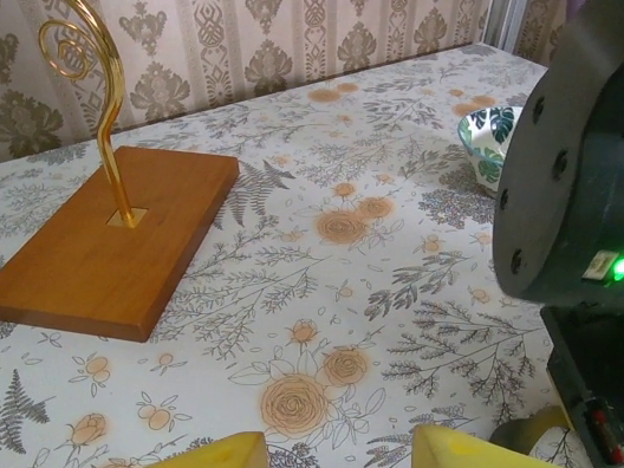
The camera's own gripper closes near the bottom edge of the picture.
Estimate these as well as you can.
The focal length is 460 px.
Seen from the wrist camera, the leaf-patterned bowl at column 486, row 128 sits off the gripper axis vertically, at 1.2 centimeters up.
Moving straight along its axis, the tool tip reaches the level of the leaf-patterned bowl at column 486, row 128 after 39.6 centimeters.
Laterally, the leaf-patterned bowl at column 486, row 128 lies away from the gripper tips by 14.7 centimeters right.
